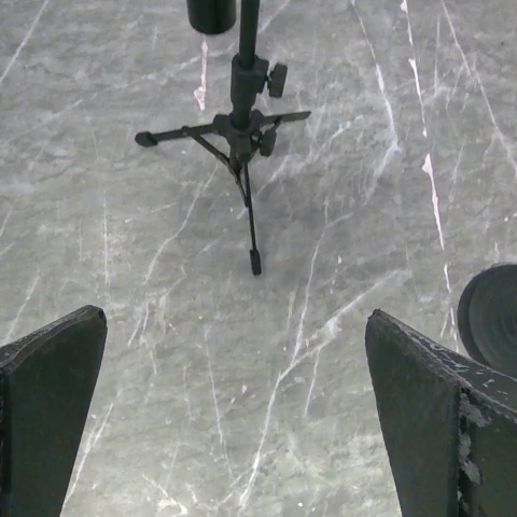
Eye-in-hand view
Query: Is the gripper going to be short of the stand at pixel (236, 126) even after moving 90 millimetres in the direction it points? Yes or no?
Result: Yes
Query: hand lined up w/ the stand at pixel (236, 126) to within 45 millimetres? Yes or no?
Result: No
